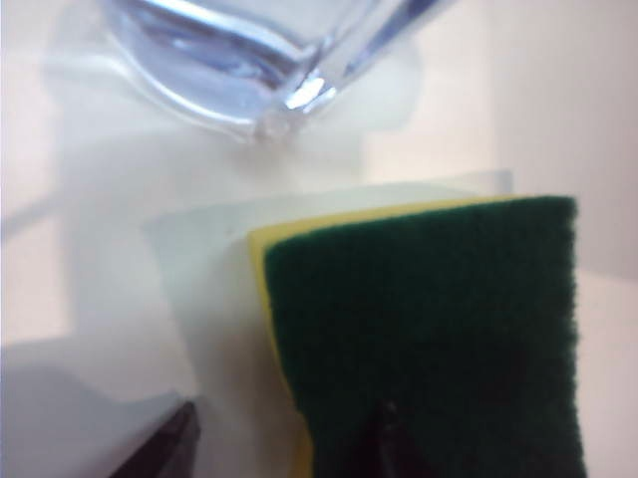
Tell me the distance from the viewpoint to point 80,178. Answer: 88mm
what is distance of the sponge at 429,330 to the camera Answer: 96mm
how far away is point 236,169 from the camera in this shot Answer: 97mm
